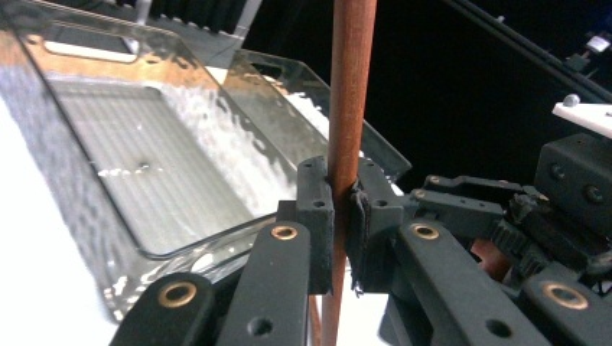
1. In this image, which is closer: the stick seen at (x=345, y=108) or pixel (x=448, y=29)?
the stick seen at (x=345, y=108)
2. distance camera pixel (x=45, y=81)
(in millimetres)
roughly 197 mm
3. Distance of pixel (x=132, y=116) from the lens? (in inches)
roughly 12.9 in
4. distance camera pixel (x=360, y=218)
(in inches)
roughly 3.1 in
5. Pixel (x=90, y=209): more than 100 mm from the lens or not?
yes
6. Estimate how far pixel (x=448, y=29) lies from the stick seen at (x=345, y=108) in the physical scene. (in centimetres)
roughly 115.6 cm
